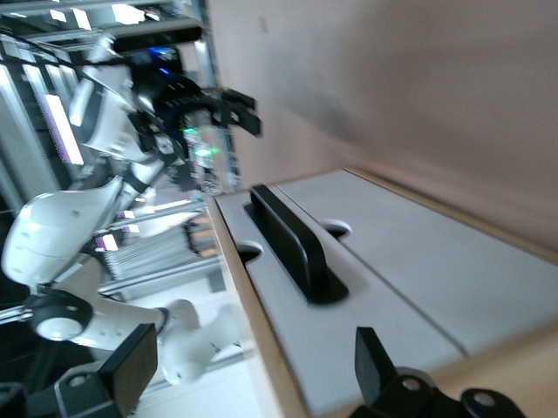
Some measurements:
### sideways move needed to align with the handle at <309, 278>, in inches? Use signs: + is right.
+1.1

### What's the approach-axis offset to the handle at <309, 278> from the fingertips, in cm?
5.4

